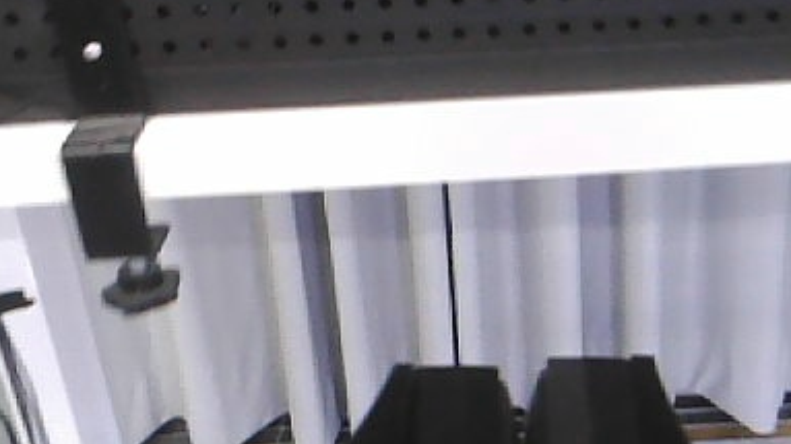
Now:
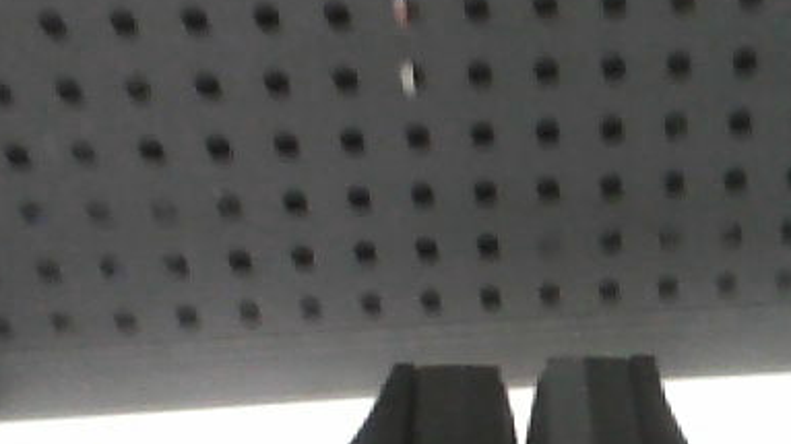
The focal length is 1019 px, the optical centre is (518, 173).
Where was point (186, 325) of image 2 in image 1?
[280, 49]
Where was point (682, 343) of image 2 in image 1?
[575, 68]
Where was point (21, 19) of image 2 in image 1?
out of view
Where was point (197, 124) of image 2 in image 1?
out of view
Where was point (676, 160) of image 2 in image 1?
out of view
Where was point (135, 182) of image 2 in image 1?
out of view
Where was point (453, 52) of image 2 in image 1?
out of view
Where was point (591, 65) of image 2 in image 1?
out of view
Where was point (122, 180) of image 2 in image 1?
out of view
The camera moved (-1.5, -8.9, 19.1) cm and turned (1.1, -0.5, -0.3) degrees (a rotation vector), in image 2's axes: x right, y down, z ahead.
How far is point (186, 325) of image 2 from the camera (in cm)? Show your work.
Same point in image 1: (280, 49)
Lens distortion: small
Corrected for the turn = (280, 49) rotated by (-1.1, 0.5, 0.3) degrees = (290, 68)
Parallax in y = 68 − 325 = -257 px
Pixels from centre = 68 − 173 = -105 px
Depth = (focal length × move down − pixels from centre × move ahead) ÷ parallax = (1019 × (-8.9) − (-105) × 19.1) ÷ (-257) = (-9069.1 − (-2005.5)) ÷ (-257) = -7063.6 ÷ (-257) = 27.5 cm
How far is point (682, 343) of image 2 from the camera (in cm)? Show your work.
Same point in image 1: (575, 68)
Lens distortion: small
Corrected for the turn = (575, 68) rotated by (-1.1, 0.5, 0.3) degrees = (584, 88)
Parallax in y = 88 − 343 = -255 px
Pixels from centre = 88 − 173 = -85 px
Depth = (focal length × move down − pixels from centre × move ahead) ÷ parallax = (1019 × (-8.9) − (-85) × 19.1) ÷ (-255) = (-9069.1 − (-1623.5)) ÷ (-255) = -7445.6 ÷ (-255) = 29.2 cm
